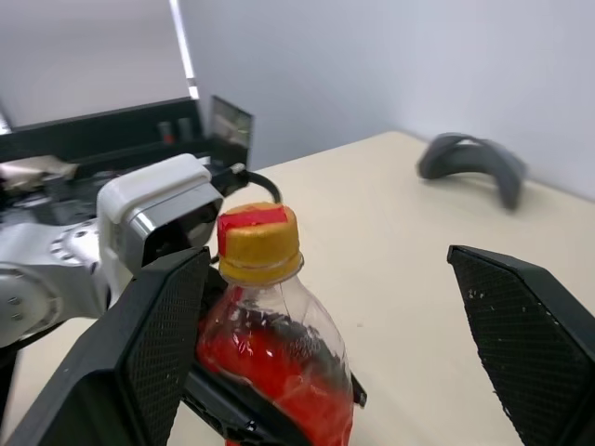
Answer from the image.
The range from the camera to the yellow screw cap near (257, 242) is 11.5 centimeters.
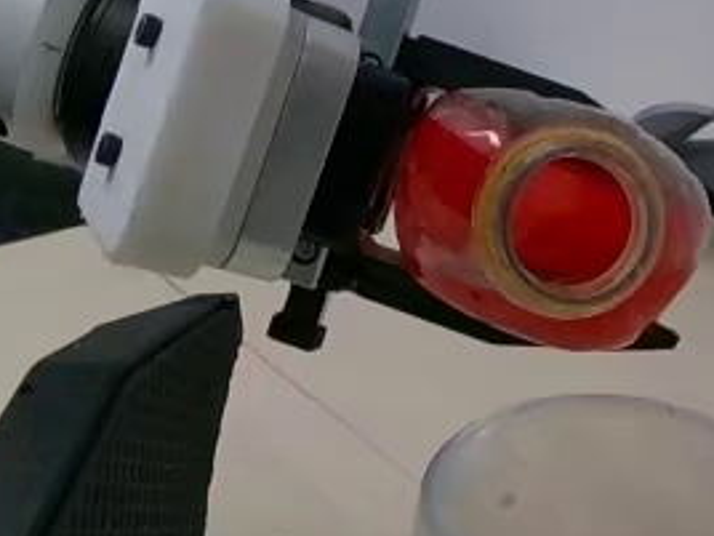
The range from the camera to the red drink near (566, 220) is 16.5 centimeters.
